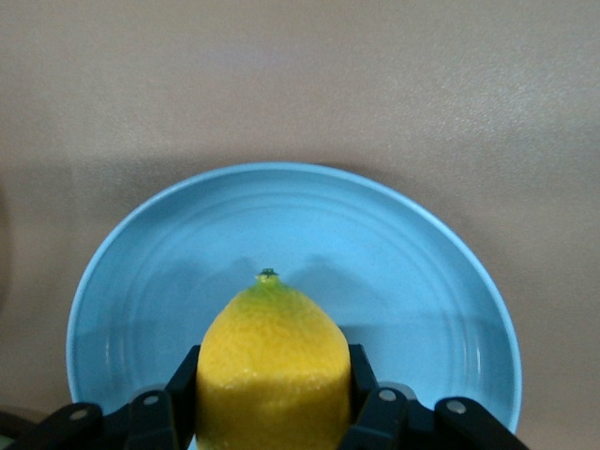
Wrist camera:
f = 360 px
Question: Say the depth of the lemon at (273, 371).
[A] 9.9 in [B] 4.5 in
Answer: [B] 4.5 in

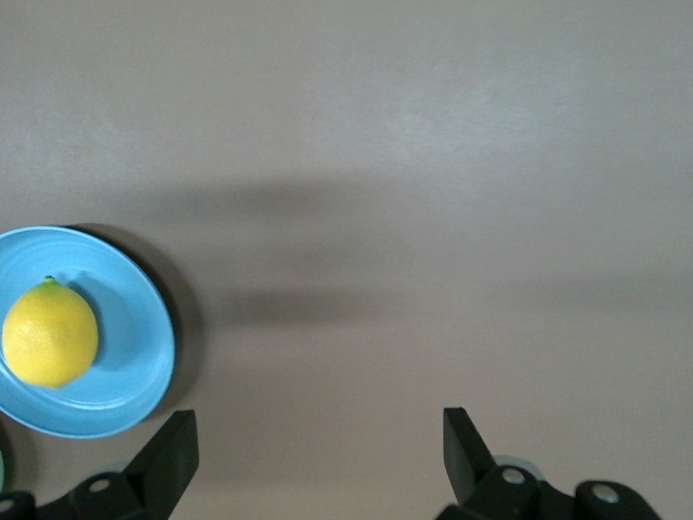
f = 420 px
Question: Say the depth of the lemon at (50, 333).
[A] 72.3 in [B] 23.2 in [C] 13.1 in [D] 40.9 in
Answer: [C] 13.1 in

